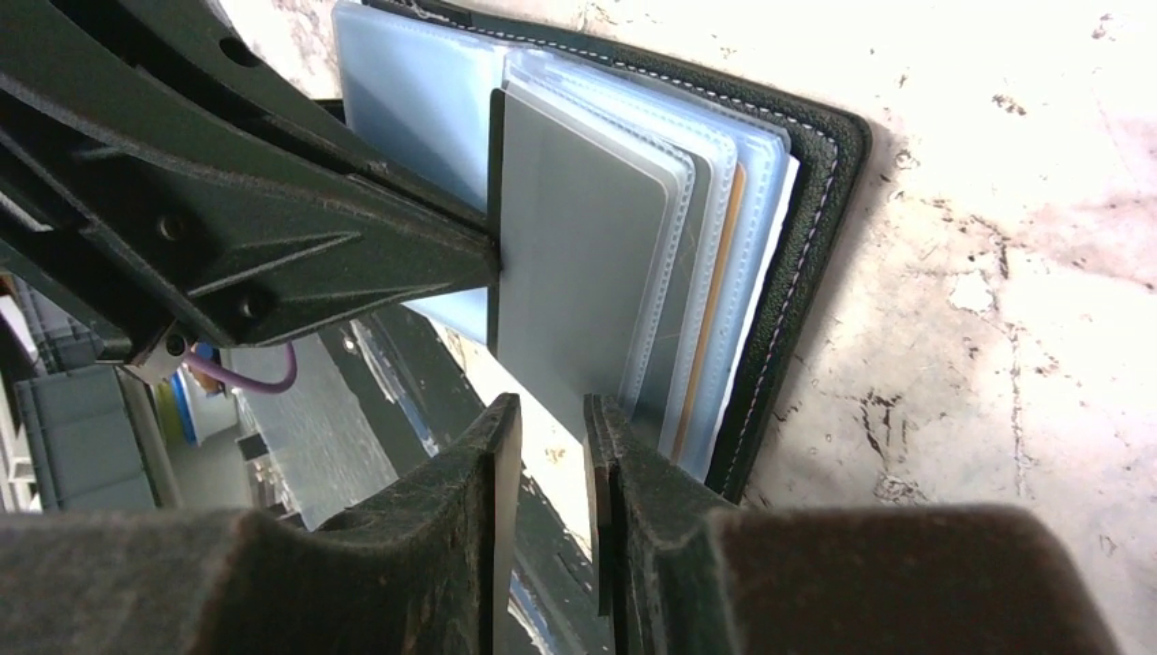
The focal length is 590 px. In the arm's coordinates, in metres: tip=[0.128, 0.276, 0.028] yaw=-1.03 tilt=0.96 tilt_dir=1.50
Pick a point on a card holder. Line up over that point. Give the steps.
Card holder: at (830, 135)
Going straight down, the gripper lands at: (581, 393)
Gap right in the picture ≈ 0.055 m
Gap up in the picture ≈ 0.067 m
Picture right, in the arm's axes = (cos(yaw), sin(yaw)) = (cos(-1.03), sin(-1.03)) = (0.515, -0.857)
Picture up, in the arm's axes = (-sin(yaw), cos(yaw)) = (0.857, 0.515)
Move = gap right * picture right + gap up * picture up = 0.055 * (0.515, -0.857) + 0.067 * (0.857, 0.515) = (0.086, -0.013) m
New position = tip + move = (0.128, 0.276) + (0.086, -0.013) = (0.214, 0.263) m
Length of the move = sqrt(0.086^2 + (-0.013)^2) = 0.087 m
Lined up before moving (within 0.02 m)? 0.087 >= 0.02, so no
